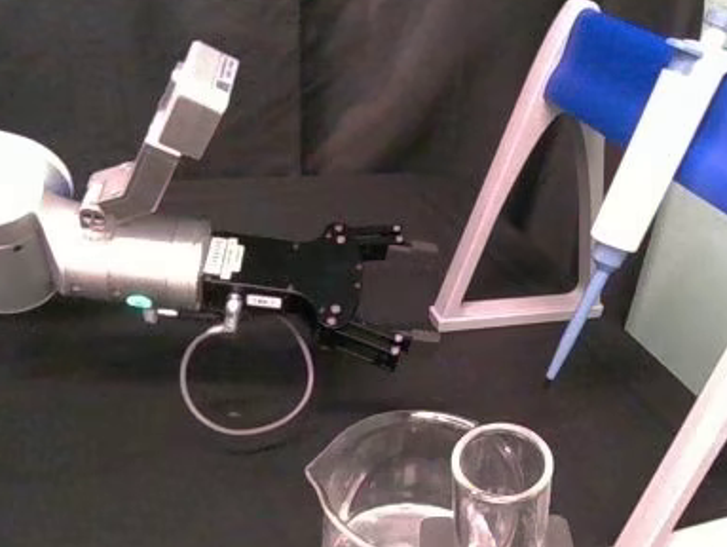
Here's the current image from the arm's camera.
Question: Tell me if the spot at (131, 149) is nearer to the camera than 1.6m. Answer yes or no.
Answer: yes

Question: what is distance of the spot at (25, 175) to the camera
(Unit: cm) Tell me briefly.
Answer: Along the camera's viewing axis, the spot at (25, 175) is 45cm out.

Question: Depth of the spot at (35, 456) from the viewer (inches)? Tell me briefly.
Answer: Measured from the camera, the spot at (35, 456) is 19in away.

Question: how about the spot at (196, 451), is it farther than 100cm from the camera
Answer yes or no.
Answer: no

